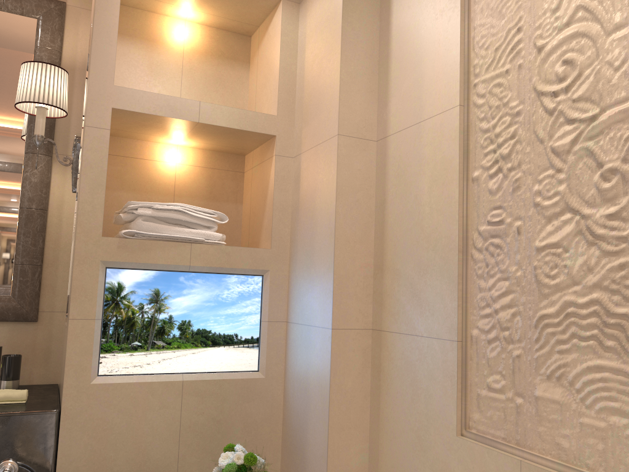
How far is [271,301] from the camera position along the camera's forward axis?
2.06 metres

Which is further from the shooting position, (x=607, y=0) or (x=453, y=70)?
(x=453, y=70)

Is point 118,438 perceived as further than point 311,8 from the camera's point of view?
No

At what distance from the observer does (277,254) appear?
2086 mm

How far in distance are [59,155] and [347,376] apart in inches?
57.9

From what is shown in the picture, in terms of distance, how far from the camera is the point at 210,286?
78.0 inches

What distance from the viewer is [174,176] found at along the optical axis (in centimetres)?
231

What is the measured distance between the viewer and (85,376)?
1.76 meters

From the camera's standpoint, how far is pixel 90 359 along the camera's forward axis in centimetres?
177

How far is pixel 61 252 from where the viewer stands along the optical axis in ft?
7.24

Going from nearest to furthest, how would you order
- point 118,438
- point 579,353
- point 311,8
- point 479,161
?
point 579,353 → point 479,161 → point 118,438 → point 311,8

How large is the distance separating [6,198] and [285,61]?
121 cm

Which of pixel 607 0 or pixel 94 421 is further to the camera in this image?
pixel 94 421

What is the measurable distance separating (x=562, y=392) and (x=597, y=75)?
0.67 m

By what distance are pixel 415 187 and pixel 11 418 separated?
1.41 m

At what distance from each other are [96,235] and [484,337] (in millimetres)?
1260

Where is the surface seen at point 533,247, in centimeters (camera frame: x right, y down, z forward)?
(51, 3, 126)

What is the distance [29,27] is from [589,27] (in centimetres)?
207

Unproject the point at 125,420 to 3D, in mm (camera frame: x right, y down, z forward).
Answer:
(-627, 611, 1803)

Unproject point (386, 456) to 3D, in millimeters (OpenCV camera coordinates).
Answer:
(220, 678, 1677)

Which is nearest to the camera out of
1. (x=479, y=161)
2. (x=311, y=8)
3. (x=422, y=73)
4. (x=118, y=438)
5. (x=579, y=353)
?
(x=579, y=353)

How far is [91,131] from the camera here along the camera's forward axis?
6.00 feet

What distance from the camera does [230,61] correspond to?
8.08 ft
